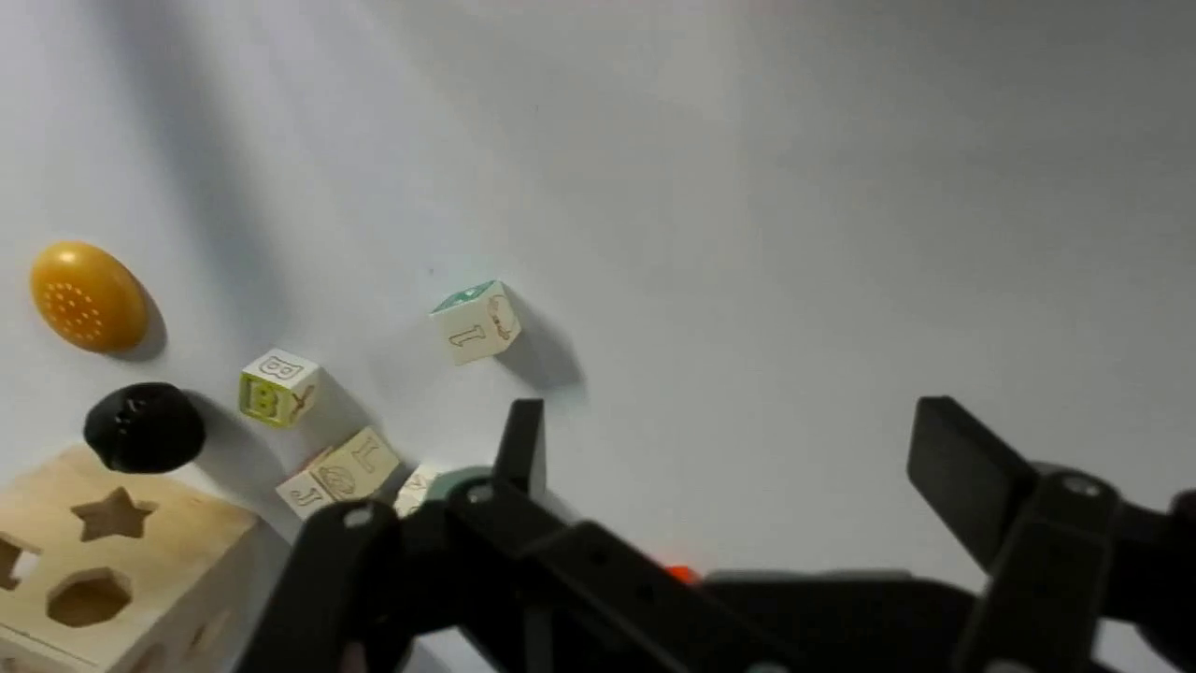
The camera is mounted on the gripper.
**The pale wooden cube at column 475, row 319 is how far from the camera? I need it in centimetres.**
Roughly 34.0 centimetres

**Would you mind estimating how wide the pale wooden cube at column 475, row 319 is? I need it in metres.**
Roughly 0.038 metres

